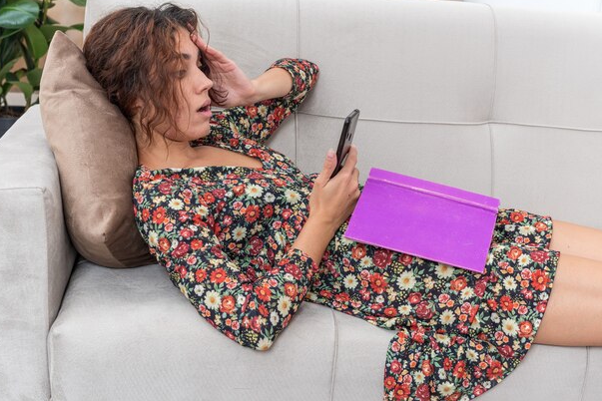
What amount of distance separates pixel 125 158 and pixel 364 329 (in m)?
0.55

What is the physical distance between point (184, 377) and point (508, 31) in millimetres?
1164

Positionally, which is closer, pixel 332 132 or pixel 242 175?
pixel 242 175

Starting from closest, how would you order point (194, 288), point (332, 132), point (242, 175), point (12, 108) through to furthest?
point (194, 288) < point (242, 175) < point (332, 132) < point (12, 108)

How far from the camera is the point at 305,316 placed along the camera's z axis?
4.36 feet

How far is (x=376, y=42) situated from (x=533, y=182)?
0.52 metres

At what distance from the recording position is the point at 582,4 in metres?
2.44

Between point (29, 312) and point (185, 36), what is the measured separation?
0.58 meters

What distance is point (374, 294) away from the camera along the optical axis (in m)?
1.40

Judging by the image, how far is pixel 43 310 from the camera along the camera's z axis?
1.24 meters

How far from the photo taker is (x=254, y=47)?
5.68ft

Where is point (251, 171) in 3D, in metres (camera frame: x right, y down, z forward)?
(-0.10, -0.06, 1.50)

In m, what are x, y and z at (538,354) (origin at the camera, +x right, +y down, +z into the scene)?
(0.43, 0.28, 1.33)

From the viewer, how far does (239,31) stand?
1.72m

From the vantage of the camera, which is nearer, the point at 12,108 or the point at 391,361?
the point at 391,361

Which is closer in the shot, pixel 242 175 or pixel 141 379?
pixel 141 379

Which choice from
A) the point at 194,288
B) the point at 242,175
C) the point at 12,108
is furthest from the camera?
the point at 12,108

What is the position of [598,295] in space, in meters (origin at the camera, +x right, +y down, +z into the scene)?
(0.53, 0.17, 1.31)

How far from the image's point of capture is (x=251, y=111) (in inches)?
66.3

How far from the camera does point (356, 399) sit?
51.4 inches

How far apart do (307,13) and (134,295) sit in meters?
0.82

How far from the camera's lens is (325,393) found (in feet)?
4.25

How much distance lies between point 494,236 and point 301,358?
1.71 ft
